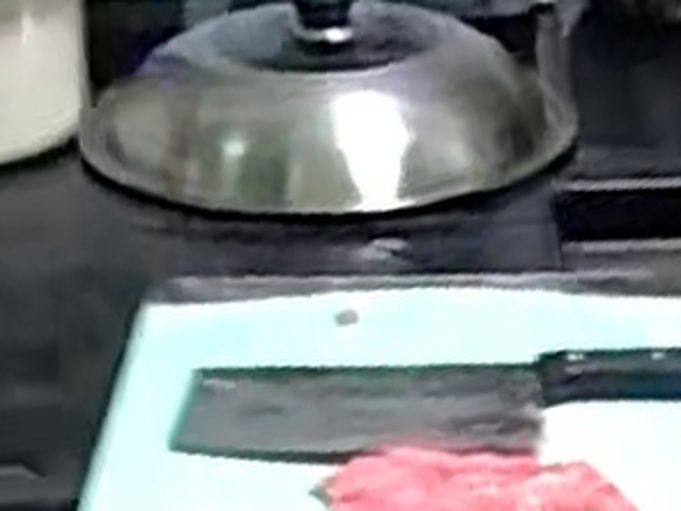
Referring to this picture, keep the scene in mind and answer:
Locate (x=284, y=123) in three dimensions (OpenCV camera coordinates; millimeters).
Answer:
(-34, -80, 1124)

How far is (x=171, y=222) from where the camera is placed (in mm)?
1074

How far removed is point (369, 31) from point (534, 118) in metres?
0.213

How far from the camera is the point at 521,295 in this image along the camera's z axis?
96.2 cm

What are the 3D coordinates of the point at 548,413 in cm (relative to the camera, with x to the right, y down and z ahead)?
(9.6, 7.3, 83.6)

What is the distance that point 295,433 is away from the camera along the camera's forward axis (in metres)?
0.847

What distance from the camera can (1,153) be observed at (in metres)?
1.249

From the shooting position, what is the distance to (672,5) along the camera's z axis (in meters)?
1.412

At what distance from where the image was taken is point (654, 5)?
4.612 ft

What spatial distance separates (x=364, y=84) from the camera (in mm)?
1140

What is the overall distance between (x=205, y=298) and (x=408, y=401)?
17.1cm

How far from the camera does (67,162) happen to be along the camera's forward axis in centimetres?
121.2

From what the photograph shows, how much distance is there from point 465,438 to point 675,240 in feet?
1.204

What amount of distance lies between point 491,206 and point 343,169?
9.4 cm

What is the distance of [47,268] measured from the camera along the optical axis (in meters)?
1.058

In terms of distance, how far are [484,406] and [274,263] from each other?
213 mm

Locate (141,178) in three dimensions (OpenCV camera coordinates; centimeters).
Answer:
(-12.1, -4.6, 113.7)
